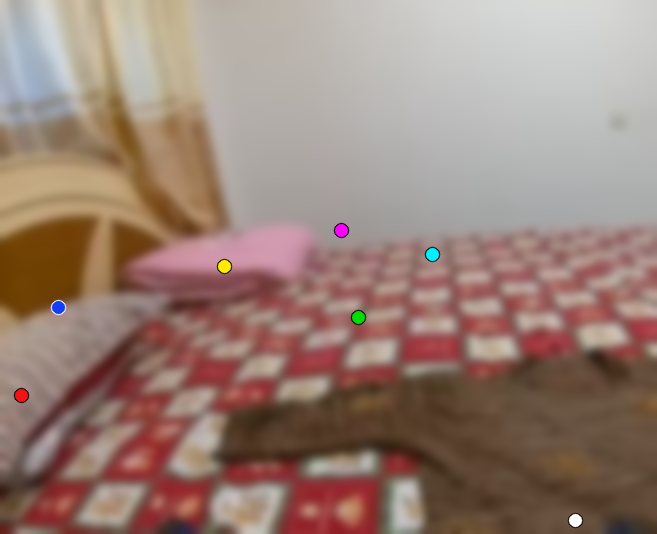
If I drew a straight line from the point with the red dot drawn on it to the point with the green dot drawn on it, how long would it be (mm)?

roughly 650 millimeters

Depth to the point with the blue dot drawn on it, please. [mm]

860 millimeters, roughly.

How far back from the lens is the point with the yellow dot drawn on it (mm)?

It's roughly 1320 millimeters from the lens.

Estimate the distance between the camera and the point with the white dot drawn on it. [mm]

It's 328 millimeters away.

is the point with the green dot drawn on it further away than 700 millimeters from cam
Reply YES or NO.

YES

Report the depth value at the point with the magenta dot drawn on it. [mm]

I'd say 2453 millimeters.

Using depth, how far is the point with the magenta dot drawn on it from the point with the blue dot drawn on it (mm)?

Just about 1723 millimeters.

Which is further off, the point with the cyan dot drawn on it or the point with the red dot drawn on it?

Looks like the point with the cyan dot drawn on it.

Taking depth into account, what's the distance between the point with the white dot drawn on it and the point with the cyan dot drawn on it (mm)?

About 1110 millimeters, straight-line.

